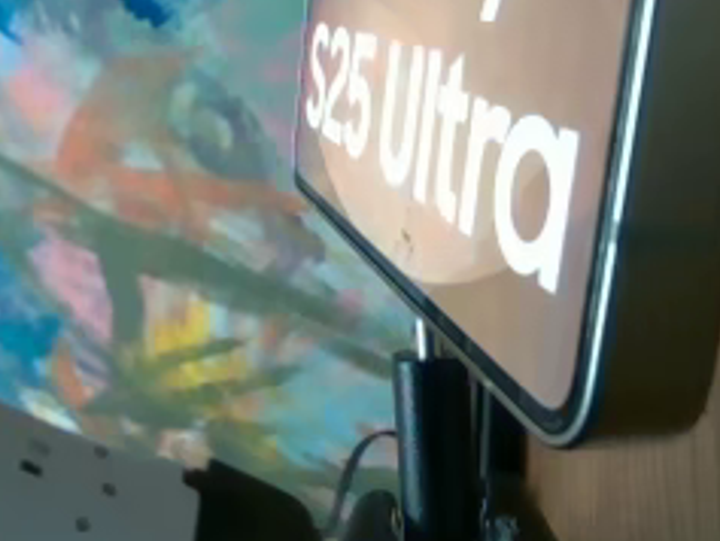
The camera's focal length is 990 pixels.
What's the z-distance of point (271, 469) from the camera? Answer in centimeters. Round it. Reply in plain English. The z-distance from the camera to point (271, 469) is 153 cm.
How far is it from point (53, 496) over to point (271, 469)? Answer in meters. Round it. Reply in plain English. The estimated distance from point (271, 469) to point (53, 496) is 1.19 m.
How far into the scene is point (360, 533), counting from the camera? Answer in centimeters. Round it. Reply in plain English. From where the picture was taken, point (360, 533) is about 8 cm away.
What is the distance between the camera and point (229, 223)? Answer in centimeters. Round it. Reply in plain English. Looking through the camera, point (229, 223) is about 114 cm away.
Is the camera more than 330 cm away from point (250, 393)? no
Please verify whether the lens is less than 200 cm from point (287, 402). yes
